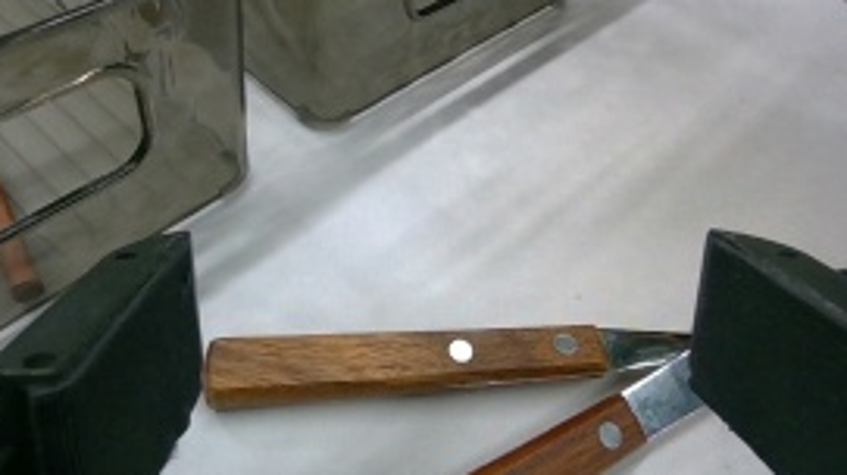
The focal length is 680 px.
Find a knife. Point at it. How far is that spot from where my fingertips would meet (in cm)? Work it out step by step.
Where the fingertips would meet: pixel (451, 267), depth ≈ 11.4 cm
Knife: pixel (267, 370), depth ≈ 15.9 cm
Ahead = object depth − fingertip depth = 15.9 − 11.4 = 4.5 cm
Right of the fingertips ≈ -3.9 cm
Down from the fingertips ≈ 2.7 cm
Total distance = √(ahead² + right² + down²) = √(4.5² + (-3.9)² + 2.7²) = 6.5 cm
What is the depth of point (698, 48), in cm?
29.1
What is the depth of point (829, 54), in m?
0.301
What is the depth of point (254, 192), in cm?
20.8
